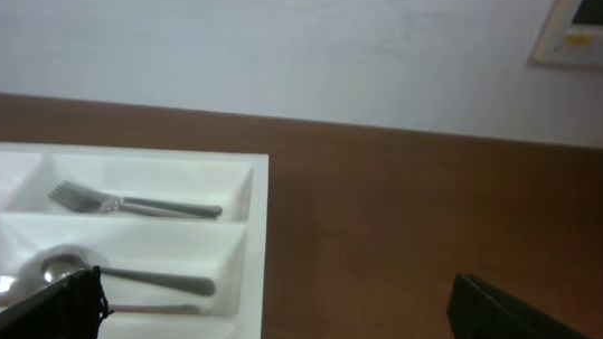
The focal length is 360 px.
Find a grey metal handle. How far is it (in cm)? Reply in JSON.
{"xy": [198, 285], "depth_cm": 34.3}
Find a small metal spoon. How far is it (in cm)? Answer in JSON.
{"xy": [66, 262], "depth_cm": 35.1}
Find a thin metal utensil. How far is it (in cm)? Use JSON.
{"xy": [81, 198], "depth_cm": 43.0}
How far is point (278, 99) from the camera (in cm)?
62.2
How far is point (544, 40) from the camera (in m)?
0.528
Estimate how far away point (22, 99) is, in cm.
65.6
